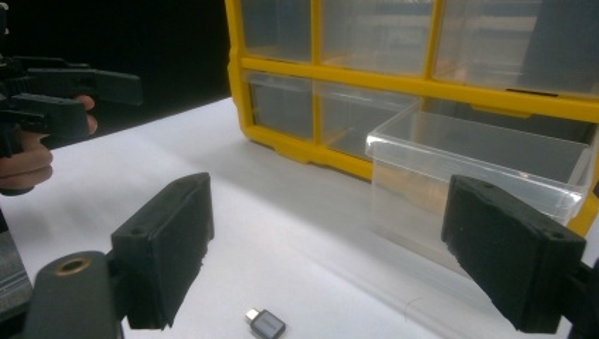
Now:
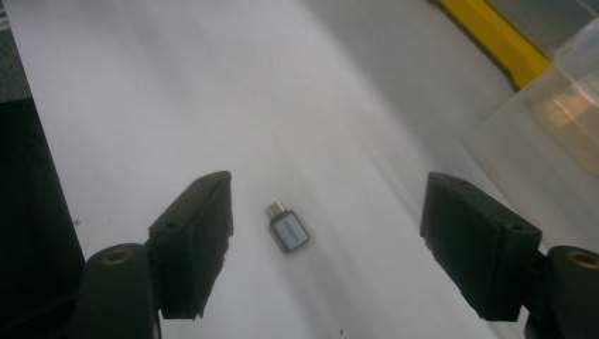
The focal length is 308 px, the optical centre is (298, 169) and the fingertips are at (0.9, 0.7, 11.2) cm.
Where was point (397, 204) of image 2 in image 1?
[348, 284]
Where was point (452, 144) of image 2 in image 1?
[369, 235]
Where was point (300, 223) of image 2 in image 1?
[274, 316]
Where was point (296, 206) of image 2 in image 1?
[268, 307]
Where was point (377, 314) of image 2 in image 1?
out of view
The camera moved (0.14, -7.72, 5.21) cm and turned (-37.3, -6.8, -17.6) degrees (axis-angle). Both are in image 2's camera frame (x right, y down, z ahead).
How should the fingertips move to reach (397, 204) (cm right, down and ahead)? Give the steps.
Same point in image 1: (348, 284)
Lens distortion: small
Without the rotation = (348, 284) rotated by (37.3, 6.8, 17.6) degrees = (379, 95)
Shift in y = 95 - 204 = -109 px
Pixels from centre = 95 - 169 = -74 px
Depth = (focal length * move down - pixels from centre * move ahead) / shift = (308 * (-7.72) - (-74) * 5.21) / (-109) = (-2377.76 - (-385.54)) / (-109) = -1992.22 / (-109) = 18.3 cm
Right of the camera = (x - centre x) * depth / focal length = (397 - 298) * 18.3 / 308 = 5.9 cm
Down from the camera = (y - centre y) * depth / focal length = (204 - 169) * 18.3 / 308 = 2.1 cm
Offset = (right, down, depth) - fingertips = (5.9, 2.1, 18.3) - (0.9, 0.7, 11.2) = (5.0, 1.4, 7.1) cm
Is that point where the fingertips would close? no
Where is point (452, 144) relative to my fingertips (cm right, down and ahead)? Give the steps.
Same point in image 1: (369, 235)
Lens distortion: small
Without the rotation = (369, 235) rotated by (37.3, 6.8, 17.6) degrees = (422, 54)
Shift in y = 54 - 144 = -90 px
Pixels from centre = 54 - 169 = -115 px
Depth = (focal length * move down - pixels from centre * move ahead) / shift = (308 * (-7.72) - (-115) * 5.21) / (-90) = (-2377.76 - (-599.15)) / (-90) = -1778.61 / (-90) = 19.8 cm
Right of the camera = (x - centre x) * depth / focal length = (452 - 298) * 19.8 / 308 = 9.9 cm
Down from the camera = (y - centre y) * depth / focal length = (144 - 169) * 19.8 / 308 = -1.6 cm
Offset = (right, down, depth) - fingertips = (9.9, -1.6, 19.8) - (0.9, 0.7, 11.2) = (9.0, -2.3, 8.6) cm
Is that point where the fingertips would close? no
